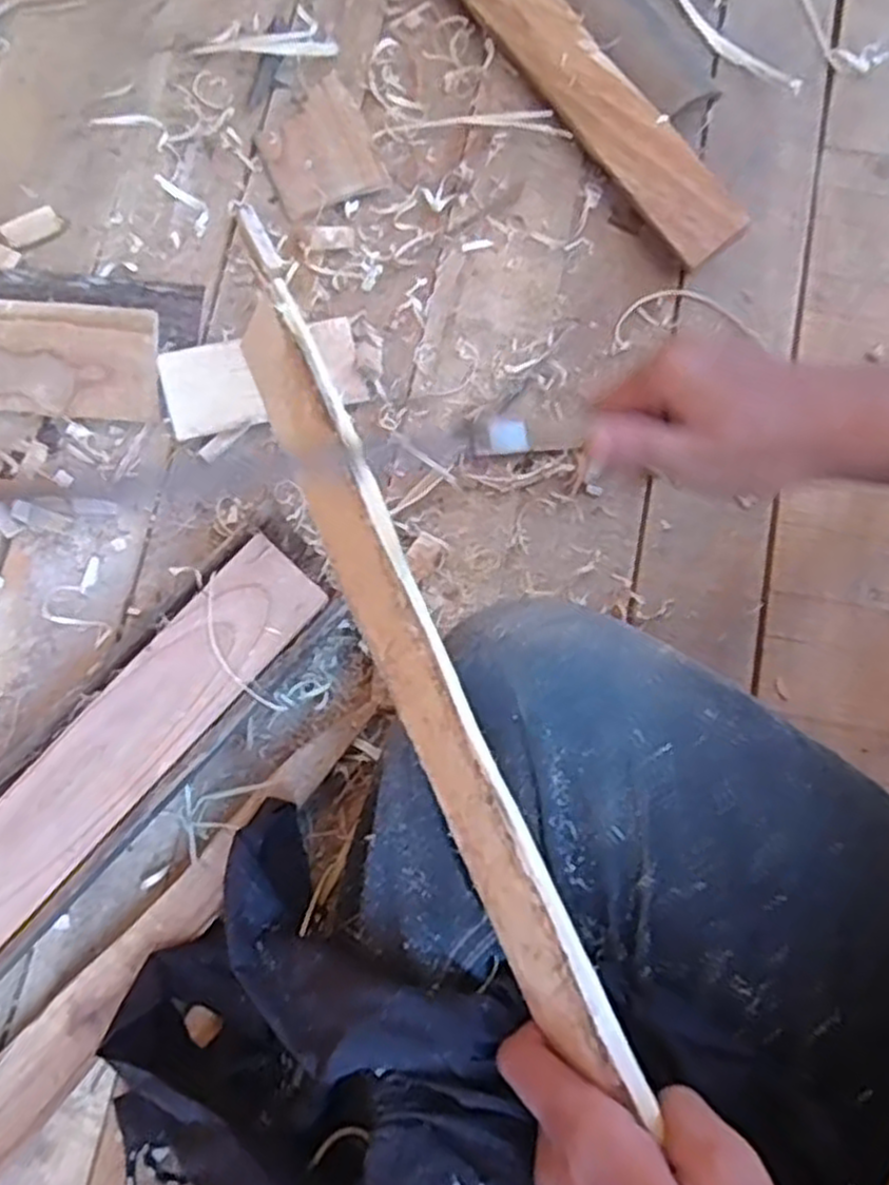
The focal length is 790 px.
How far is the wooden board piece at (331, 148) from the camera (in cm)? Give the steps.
Opposite edges: (321, 77), (371, 194)
Physical span: about 9.7 cm
Span in the image = sqrt((371 - 321)^2 + (194 - 77)^2) = 127 px
Depth = focal length * physical span / span in the image = 790 * 9.7 / 127 = 60.3 cm
